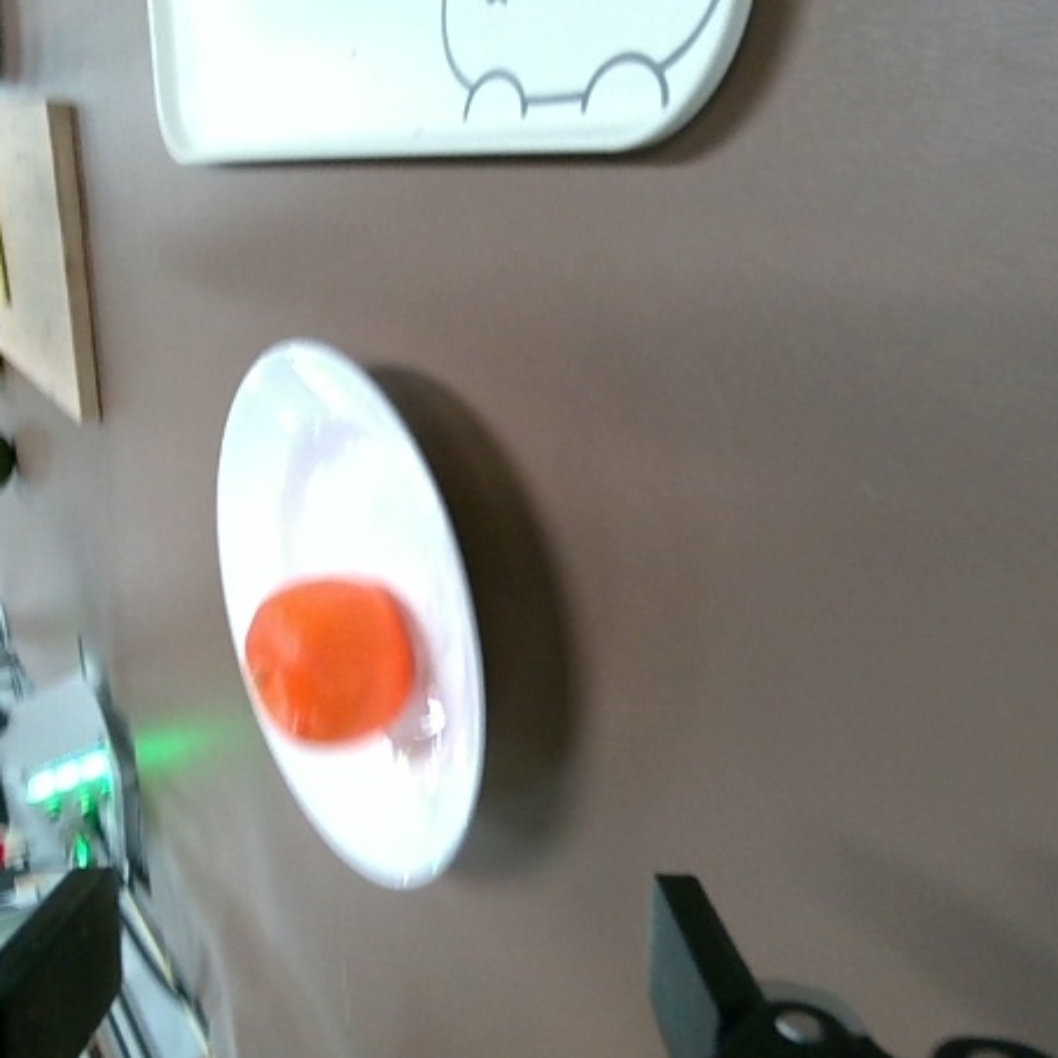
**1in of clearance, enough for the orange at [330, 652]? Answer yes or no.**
No.

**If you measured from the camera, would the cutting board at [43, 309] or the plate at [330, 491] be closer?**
plate

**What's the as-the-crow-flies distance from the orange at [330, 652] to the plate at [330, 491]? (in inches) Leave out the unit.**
3.2

